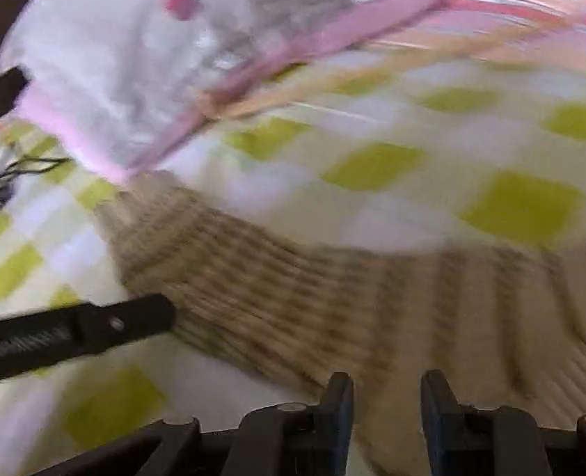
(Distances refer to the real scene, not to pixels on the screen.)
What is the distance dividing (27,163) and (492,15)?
59.0cm

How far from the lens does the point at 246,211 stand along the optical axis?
1.119 ft

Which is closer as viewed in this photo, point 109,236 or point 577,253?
point 577,253

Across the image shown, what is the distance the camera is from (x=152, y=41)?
0.460 metres

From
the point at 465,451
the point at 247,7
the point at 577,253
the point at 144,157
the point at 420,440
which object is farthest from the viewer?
the point at 247,7

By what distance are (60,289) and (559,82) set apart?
0.422 m

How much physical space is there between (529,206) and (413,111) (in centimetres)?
15.6

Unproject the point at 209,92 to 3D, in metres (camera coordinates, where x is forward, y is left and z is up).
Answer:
(0.465, 0.079, 0.133)

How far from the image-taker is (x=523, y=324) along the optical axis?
19.5 cm

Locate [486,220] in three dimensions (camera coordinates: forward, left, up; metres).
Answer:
(0.266, -0.103, 0.010)

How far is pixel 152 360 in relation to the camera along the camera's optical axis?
0.270m

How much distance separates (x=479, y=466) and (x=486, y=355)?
11.8 centimetres

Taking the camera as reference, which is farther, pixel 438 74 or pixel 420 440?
pixel 438 74

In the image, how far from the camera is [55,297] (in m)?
0.344

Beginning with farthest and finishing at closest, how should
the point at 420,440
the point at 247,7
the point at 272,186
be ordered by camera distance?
the point at 247,7, the point at 272,186, the point at 420,440

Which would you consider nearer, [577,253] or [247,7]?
[577,253]

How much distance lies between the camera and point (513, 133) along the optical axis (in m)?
0.326

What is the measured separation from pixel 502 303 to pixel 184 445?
164 millimetres

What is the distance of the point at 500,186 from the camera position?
28.5 centimetres

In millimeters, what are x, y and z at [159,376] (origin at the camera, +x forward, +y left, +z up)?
(260, 71, -71)

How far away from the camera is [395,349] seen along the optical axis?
0.683 ft

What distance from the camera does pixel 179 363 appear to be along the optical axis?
261mm

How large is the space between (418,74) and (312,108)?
0.110 metres
